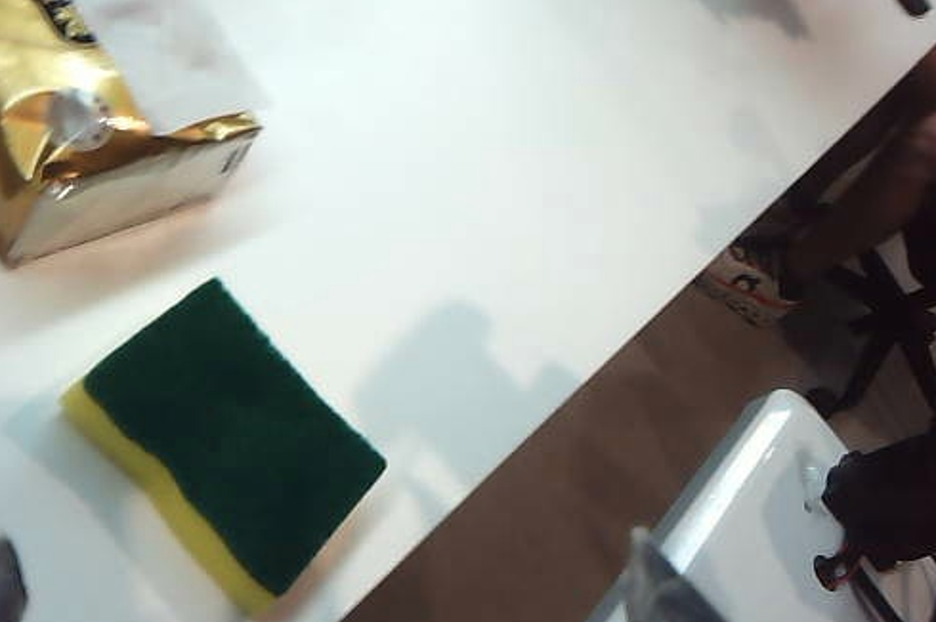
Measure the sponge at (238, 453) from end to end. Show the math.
Real span ≈ 10.0 cm
Endpoints: (133, 337), (322, 545)
Span in the image = √((322 − 133)² + (545 − 337)²) = 281 px
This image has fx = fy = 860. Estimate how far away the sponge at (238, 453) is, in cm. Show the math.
Distance from the camera = focal length × real span ÷ span in the image = 860 × 10.0 ÷ 281 = 30.6 cm
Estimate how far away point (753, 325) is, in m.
2.067
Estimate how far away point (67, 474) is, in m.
0.303
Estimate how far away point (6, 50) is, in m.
0.304
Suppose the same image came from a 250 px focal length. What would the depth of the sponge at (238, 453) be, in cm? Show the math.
Distance from the camera = focal length × real span ÷ span in the image = 250 × 10.0 ÷ 281 = 8.9 cm
